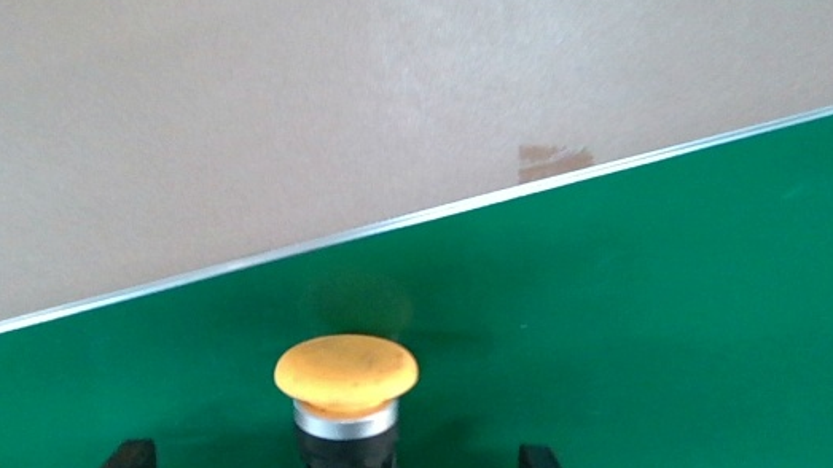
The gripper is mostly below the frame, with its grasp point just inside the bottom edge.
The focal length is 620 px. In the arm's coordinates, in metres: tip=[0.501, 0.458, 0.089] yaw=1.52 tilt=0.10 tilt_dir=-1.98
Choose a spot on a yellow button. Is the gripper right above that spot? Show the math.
Yellow button: pixel (348, 379)
Where the gripper would land: (342, 460)
Gap right in the image ~ 0.003 m
Gap up in the image ~ 0.023 m
Image right, in the arm's axes = (cos(yaw), sin(yaw)) = (cos(1.52), sin(1.52)) = (0.051, 0.999)
Image up, in the arm's axes = (-sin(yaw), cos(yaw)) = (-0.999, 0.051)
Move = gap right * image right + gap up * image up = 0.003 * (0.051, 0.999) + 0.023 * (-0.999, 0.051) = (-0.023, 0.004) m
New position = tip + move = (0.501, 0.458) + (-0.023, 0.004) = (0.478, 0.462) m
Distance to move = sqrt((-0.023)**2 + 0.004**2) = 0.023 m
Lined up (within 0.02 m)? 0.023 >= 0.02, so no
